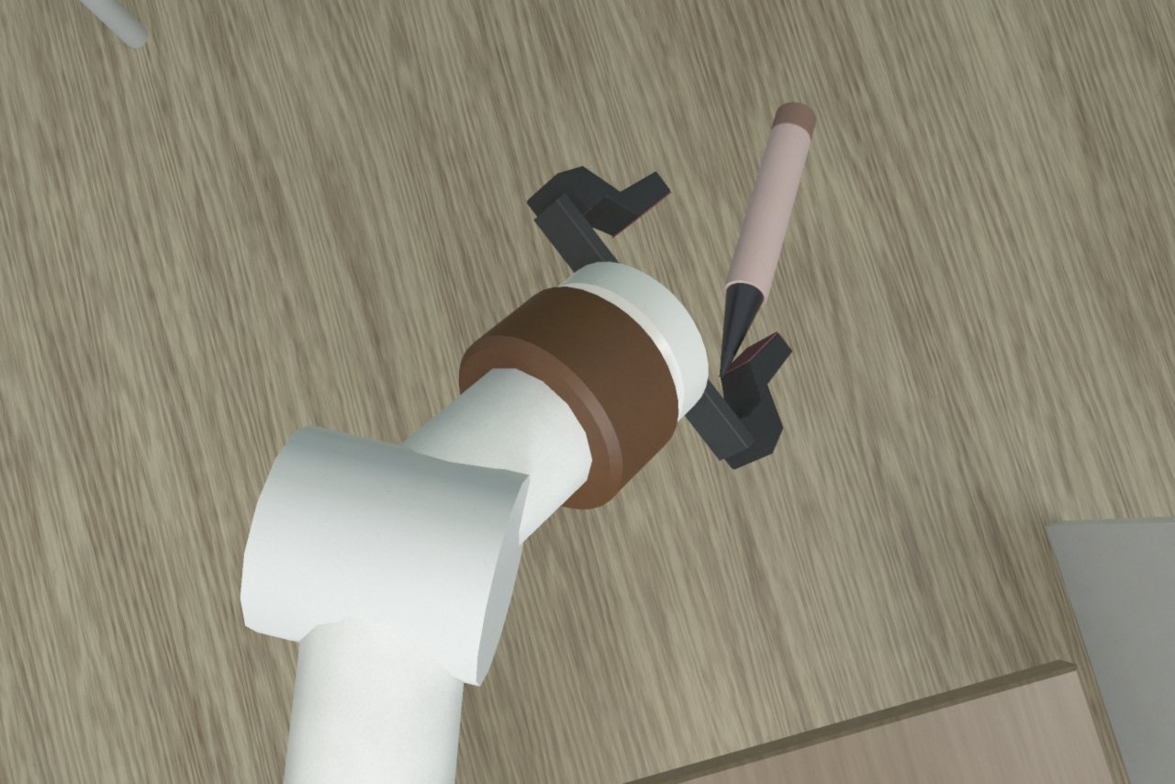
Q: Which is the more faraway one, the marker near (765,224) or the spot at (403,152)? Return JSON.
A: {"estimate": "spot at (403,152)"}
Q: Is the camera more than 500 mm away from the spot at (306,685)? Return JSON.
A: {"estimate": false}
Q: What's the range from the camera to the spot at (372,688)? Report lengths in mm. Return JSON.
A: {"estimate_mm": 358}
